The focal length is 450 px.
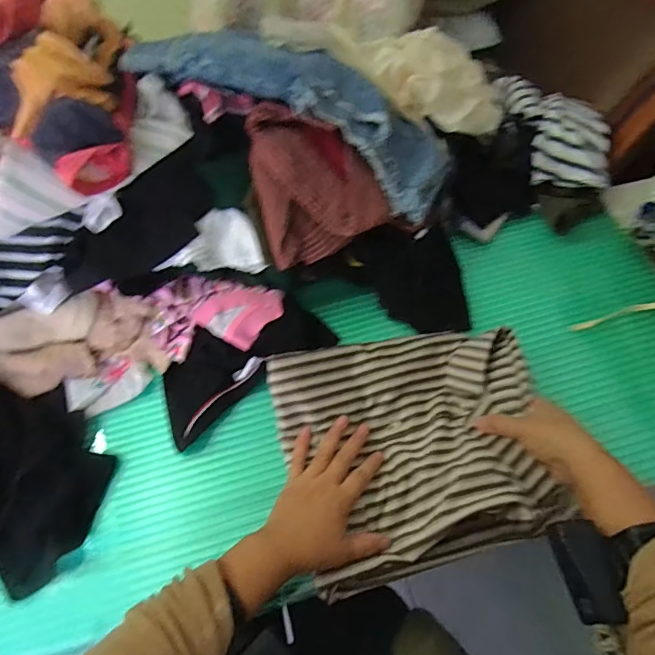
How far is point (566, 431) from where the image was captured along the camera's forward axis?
423 mm

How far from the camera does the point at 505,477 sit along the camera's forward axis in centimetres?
43.7

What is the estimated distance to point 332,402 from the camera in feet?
1.712

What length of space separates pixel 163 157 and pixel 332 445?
376 mm

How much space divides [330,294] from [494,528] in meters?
0.357

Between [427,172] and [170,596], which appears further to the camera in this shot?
[427,172]

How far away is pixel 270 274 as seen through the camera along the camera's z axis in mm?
568

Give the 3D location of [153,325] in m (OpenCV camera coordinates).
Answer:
(-0.218, -0.003, 0.559)

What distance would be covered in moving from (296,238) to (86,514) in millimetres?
396

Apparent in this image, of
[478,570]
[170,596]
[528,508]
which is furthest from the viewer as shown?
[478,570]

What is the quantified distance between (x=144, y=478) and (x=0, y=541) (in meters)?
0.150

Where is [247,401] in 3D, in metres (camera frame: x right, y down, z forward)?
(-0.104, 0.096, 0.577)

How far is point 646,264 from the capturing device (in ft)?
2.043

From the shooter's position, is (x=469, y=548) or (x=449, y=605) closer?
(x=469, y=548)

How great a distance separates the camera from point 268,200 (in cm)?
52.3

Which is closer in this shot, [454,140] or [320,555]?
[320,555]

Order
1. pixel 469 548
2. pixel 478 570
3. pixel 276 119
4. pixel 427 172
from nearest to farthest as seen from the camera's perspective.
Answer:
pixel 469 548 < pixel 276 119 < pixel 427 172 < pixel 478 570

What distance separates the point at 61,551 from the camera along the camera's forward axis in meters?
0.475

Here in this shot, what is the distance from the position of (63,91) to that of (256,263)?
10.16 inches

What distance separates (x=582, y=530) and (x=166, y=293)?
1.611 ft

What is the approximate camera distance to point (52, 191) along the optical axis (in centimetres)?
47.8

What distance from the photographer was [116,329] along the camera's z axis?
1.886 feet

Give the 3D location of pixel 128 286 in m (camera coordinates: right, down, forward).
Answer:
(-0.232, -0.048, 0.520)
